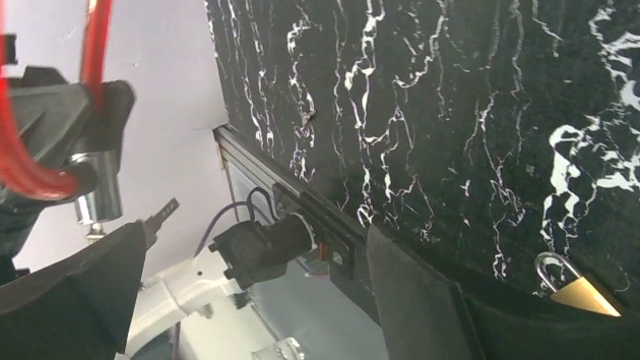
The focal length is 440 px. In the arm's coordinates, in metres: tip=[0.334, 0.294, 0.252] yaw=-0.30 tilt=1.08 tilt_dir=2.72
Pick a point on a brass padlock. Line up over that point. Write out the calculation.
Brass padlock: pixel (580, 294)
Spot straight below the gripper: (631, 60)
Gap right in the picture ≈ 0.056 m (measured in the arm's xy plane; from this camera angle, the point appears left of the landing spot)
Gap up in the picture ≈ -0.149 m
Picture right, in the arm's axes = (cos(yaw), sin(yaw)) = (cos(-0.30), sin(-0.30)) = (0.955, -0.296)
Picture up, in the arm's axes = (-sin(yaw), cos(yaw)) = (0.296, 0.955)
Move = gap right · picture right + gap up · picture up = 0.056 · (0.955, -0.296) + (-0.149) · (0.296, 0.955) = (0.009, -0.159) m
Goal = tip + move = (0.334, 0.294) + (0.009, -0.159) = (0.343, 0.135) m
Distance to move = √(0.009² + (-0.159)²) = 0.159 m
Lined up before moving (within 0.02 m)? 0.159 ≥ 0.02, so no
